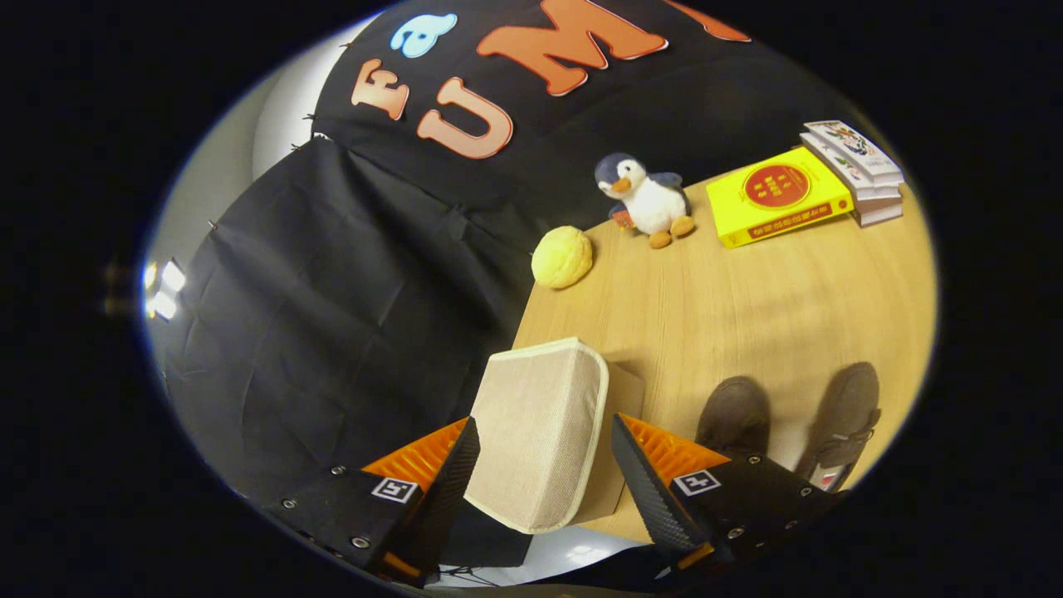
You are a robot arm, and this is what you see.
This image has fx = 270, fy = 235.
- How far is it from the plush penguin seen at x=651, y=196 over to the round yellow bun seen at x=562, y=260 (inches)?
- It's about 10.3 in.
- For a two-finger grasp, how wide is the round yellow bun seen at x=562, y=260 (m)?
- About 0.143 m across.
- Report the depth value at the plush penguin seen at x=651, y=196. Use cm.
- Maybe 45.5 cm.
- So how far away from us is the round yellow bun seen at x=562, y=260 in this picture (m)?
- It's roughly 0.618 m from the lens.
